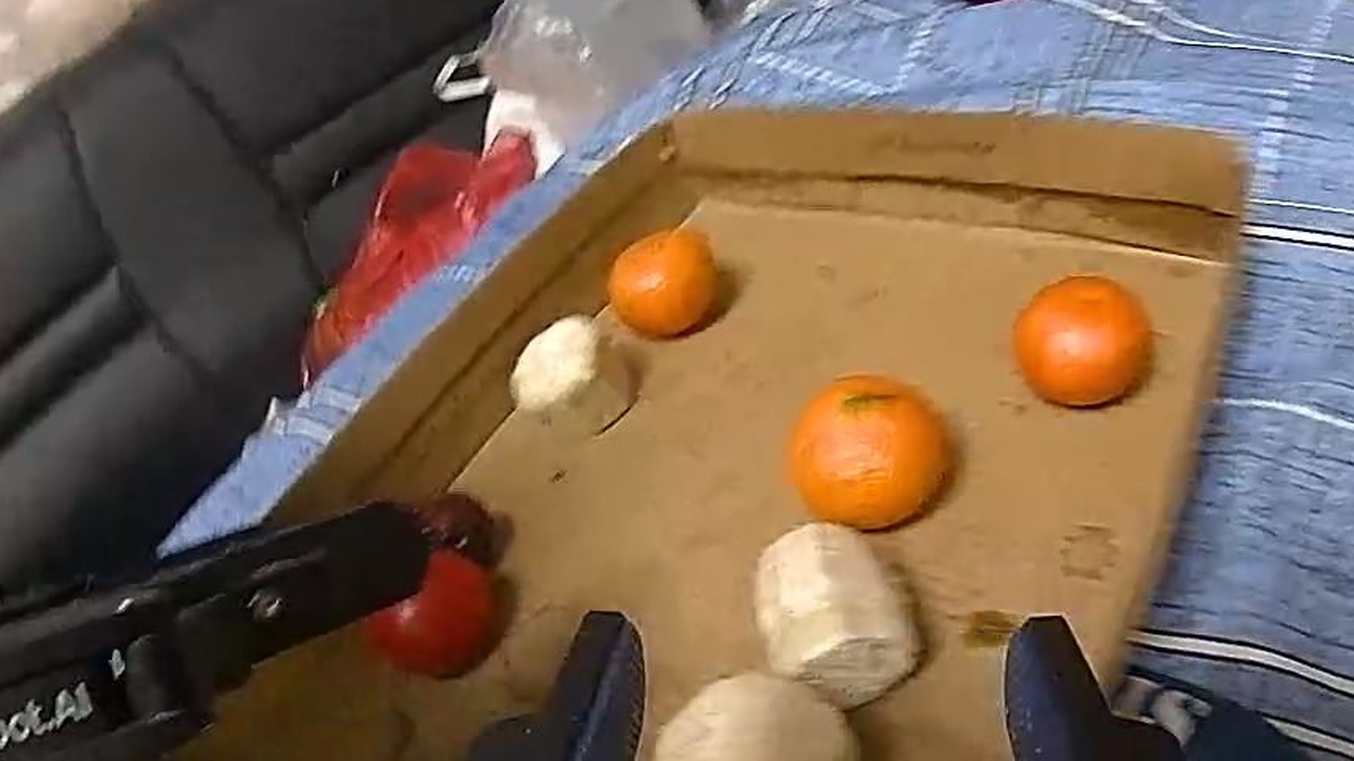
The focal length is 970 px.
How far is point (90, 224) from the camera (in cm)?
80.7
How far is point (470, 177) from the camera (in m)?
0.734
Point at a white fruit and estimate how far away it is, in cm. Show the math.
Position in the image: (828, 603)
Edges: (801, 526), (860, 704)
Span in pixels = √((860 − 801)² + (704 − 526)²) = 188 px
Actual span ≈ 3.8 cm
Distance = focal length × actual span / span in pixels = 970 × 3.8 / 188 = 19.6 cm
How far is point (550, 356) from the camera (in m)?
0.266
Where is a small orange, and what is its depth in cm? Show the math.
Position in the image: (863, 446)
Edges: (787, 453), (948, 453)
Span in pixels = 948 − 787 = 161 px
Actual span ≈ 3.6 cm
Distance = focal length × actual span / span in pixels = 970 × 3.6 / 161 = 21.7 cm
